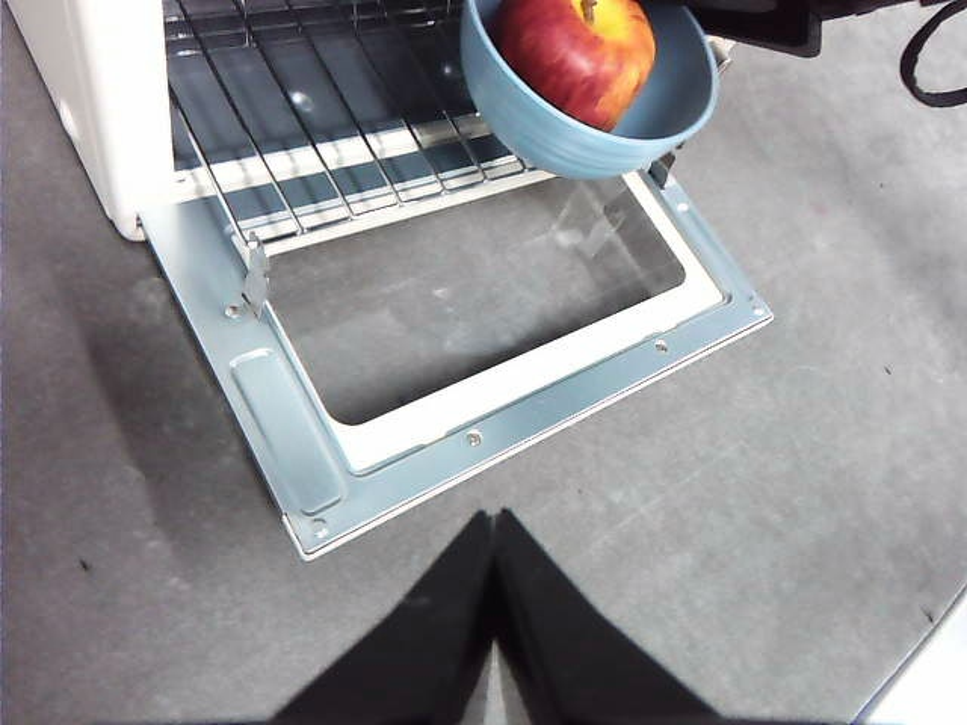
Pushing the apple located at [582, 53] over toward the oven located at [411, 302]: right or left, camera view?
left
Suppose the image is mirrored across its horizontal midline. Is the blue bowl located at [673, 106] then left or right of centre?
right
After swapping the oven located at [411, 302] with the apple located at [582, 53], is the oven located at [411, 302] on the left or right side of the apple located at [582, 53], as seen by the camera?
right
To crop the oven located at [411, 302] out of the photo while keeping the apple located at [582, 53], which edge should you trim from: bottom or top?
bottom
